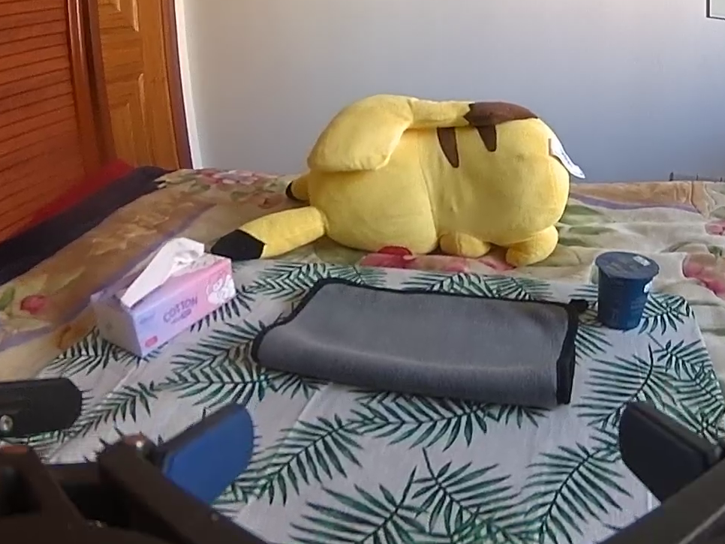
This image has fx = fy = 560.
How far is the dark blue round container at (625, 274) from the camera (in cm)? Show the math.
Actual size ≈ 8.1 cm
Edges: (627, 253), (627, 329)
Apparent size = 329 - 253 = 76 px
Depth = focal length * actual size / apparent size = 560 * 8.1 / 76 = 59.7 cm
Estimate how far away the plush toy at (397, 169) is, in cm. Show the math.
Actual size ≈ 21.8 cm
Edges: (395, 245), (399, 96)
Apparent size = sqrt((399 - 395)^2 + (245 - 96)^2) = 149 px
Depth = focal length * actual size / apparent size = 560 * 21.8 / 149 = 81.9 cm
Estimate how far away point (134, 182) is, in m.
0.985
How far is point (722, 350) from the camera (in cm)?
54.7
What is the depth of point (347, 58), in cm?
176.0
